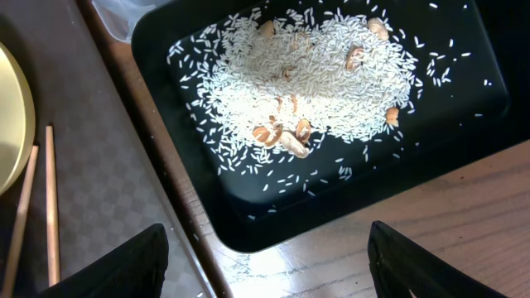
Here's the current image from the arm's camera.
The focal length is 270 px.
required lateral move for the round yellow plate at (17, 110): Left.
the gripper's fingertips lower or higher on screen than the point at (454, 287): Higher.
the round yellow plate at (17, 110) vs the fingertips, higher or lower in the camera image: Higher.
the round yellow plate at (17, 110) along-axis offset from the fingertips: 14.1 centimeters.
